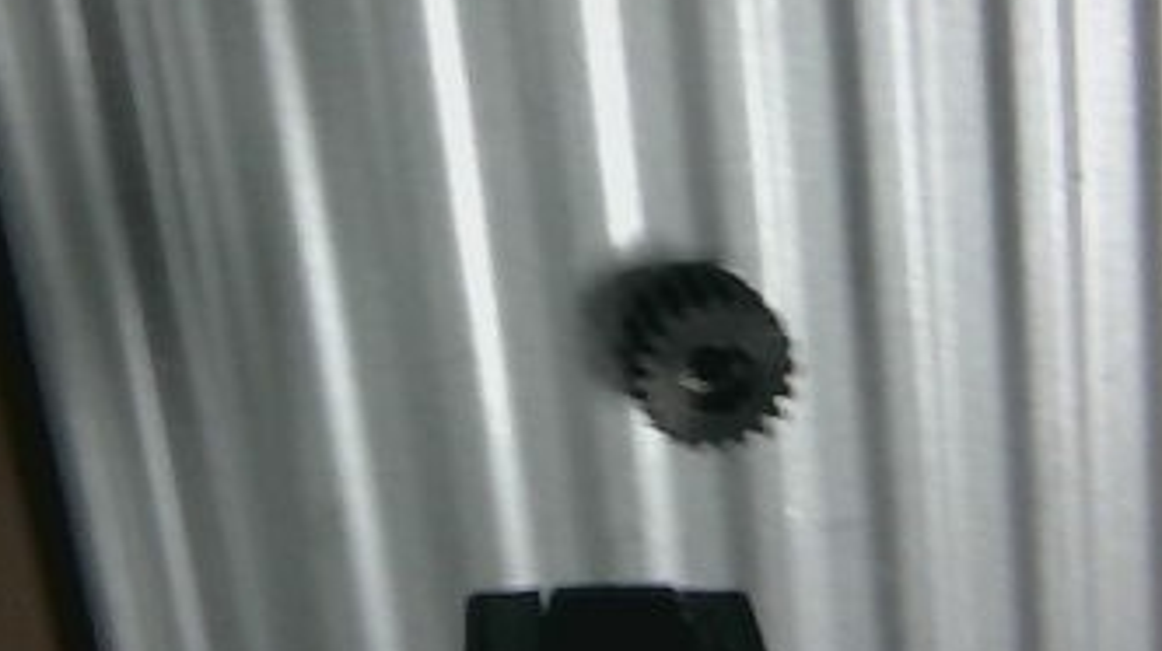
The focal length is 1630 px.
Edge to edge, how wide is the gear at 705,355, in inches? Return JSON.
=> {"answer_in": 0.9}
